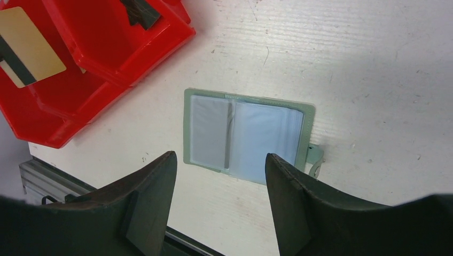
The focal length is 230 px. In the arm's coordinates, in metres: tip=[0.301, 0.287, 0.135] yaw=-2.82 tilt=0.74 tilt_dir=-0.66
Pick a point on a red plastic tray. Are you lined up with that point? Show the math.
Red plastic tray: pixel (99, 45)
Where the gripper would land if lowered vertically: (271, 117)
Error right in the image ≈ -0.202 m
Error up in the image ≈ 0.077 m
Image right, in the arm's axes = (cos(yaw), sin(yaw)) = (cos(-2.82), sin(-2.82)) = (-0.949, -0.316)
Image up, in the arm's axes = (-sin(yaw), cos(yaw)) = (0.316, -0.949)
Move = error right × image right + error up × image up = -0.202 × (-0.949, -0.316) + 0.077 × (0.316, -0.949) = (0.216, -0.009) m
New position = tip + move = (0.301, 0.287) + (0.216, -0.009) = (0.517, 0.278) m
Length of the move = √(0.216² + (-0.009)²) = 0.216 m
Lined up (within 0.02 m)? 0.216 ≥ 0.02, so no
